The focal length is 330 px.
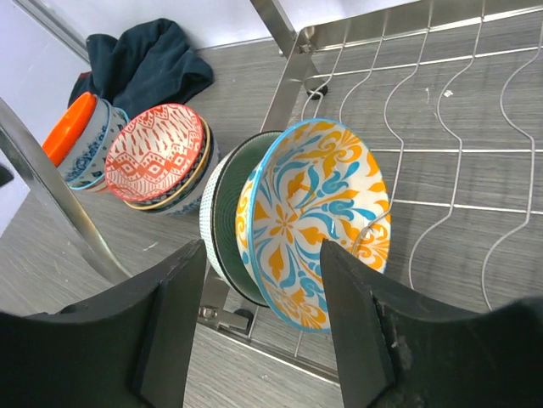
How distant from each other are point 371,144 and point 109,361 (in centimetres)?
29.6

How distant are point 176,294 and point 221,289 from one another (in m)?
0.160

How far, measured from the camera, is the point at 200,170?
0.322m

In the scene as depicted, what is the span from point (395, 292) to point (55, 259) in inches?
21.59

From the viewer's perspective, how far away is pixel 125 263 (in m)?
0.416

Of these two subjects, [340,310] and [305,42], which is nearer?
[340,310]

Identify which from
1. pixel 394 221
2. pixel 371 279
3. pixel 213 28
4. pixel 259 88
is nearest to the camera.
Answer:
pixel 371 279

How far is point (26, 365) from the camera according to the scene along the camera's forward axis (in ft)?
0.146

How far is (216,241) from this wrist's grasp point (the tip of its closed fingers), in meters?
0.041

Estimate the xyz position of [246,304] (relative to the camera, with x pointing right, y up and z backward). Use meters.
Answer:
(-0.019, -0.088, -0.304)

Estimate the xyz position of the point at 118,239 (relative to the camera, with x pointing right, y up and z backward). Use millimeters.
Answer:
(-199, -42, -444)

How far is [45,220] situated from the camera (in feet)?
1.880

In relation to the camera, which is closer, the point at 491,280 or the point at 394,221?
the point at 491,280

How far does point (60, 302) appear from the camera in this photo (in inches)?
17.59

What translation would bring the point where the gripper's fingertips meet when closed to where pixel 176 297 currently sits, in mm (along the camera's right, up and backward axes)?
(-25, -9, 48)

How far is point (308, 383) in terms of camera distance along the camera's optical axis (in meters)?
0.248

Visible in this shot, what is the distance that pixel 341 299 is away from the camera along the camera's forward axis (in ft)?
0.344

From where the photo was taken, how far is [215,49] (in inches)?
21.24

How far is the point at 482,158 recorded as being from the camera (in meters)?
0.256

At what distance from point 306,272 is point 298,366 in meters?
0.086

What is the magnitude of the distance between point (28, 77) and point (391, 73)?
0.702 m

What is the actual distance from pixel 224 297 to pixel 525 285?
0.673 ft

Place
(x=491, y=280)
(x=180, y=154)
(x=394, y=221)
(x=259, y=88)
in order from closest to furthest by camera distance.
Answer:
(x=491, y=280)
(x=394, y=221)
(x=180, y=154)
(x=259, y=88)

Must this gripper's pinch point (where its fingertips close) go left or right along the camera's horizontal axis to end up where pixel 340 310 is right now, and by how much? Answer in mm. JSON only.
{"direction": "right", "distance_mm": 25}

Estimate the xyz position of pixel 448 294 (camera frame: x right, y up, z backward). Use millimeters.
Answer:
(125, -60, -228)

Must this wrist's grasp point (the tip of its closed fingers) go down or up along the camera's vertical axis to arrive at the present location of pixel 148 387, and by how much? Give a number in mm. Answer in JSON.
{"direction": "down", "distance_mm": 25}

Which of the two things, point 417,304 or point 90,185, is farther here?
point 90,185
